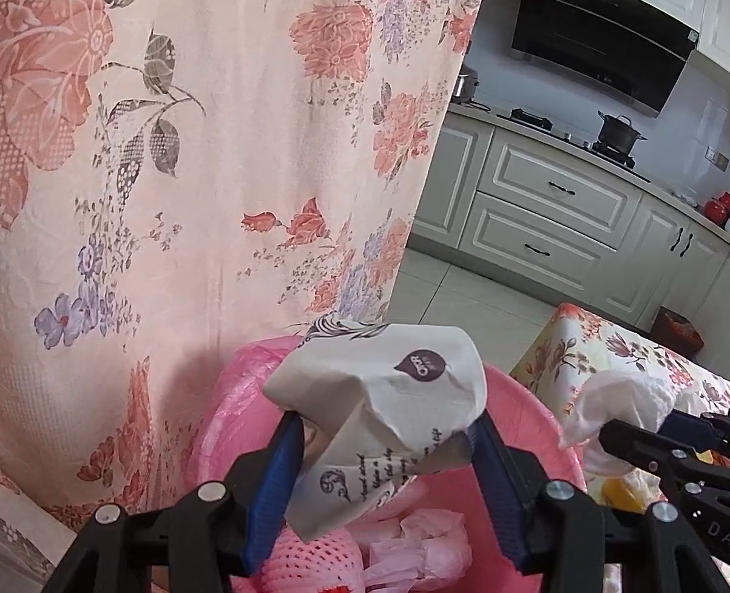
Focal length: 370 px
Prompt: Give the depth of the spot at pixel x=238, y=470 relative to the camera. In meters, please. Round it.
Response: It's 0.08m away.

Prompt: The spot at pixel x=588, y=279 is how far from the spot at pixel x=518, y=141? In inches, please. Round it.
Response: 29in or so.

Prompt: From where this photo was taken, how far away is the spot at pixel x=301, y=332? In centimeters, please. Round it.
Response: Estimated at 38cm.

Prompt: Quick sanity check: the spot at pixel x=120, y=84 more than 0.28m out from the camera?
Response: No

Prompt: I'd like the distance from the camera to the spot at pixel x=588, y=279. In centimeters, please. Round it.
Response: I'd estimate 158cm.

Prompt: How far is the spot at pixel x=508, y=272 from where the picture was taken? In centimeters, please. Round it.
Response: Looks like 175cm.

